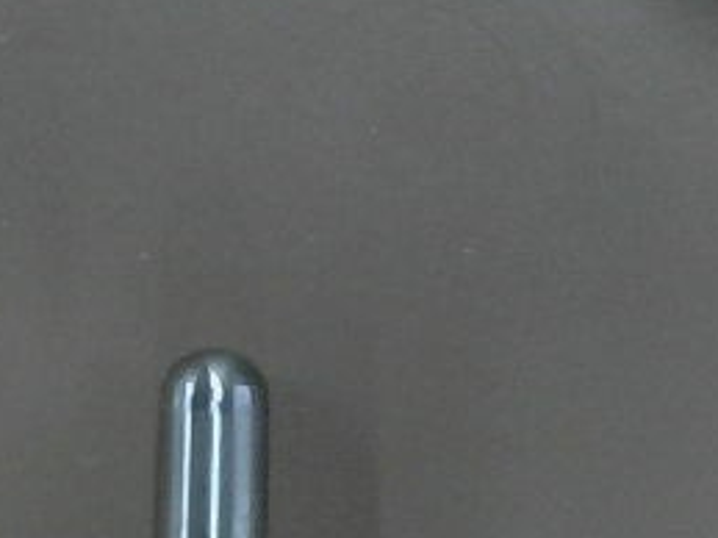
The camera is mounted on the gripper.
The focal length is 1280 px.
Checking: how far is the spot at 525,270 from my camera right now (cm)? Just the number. 29.8
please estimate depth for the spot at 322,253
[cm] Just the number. 29.9
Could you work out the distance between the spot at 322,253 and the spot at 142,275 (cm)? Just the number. 4.2
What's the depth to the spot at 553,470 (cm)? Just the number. 29.6
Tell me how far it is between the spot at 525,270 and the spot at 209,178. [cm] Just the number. 7.6
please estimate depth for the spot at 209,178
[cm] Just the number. 29.9
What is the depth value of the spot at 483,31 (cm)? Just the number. 30.0
